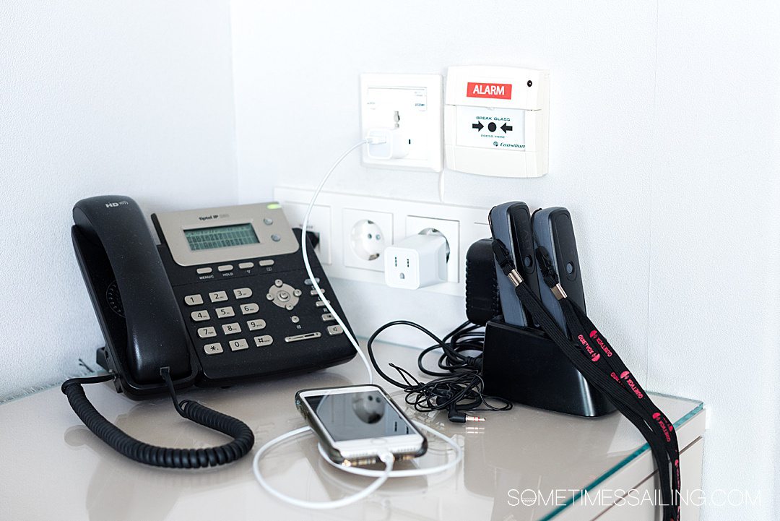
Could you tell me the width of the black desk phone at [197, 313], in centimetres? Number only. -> 22
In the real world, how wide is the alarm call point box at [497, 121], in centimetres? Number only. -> 10
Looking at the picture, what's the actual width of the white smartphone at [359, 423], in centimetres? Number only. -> 6
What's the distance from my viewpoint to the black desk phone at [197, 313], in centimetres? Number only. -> 107
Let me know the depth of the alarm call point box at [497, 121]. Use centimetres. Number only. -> 107
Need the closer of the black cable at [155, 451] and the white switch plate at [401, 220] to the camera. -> black cable
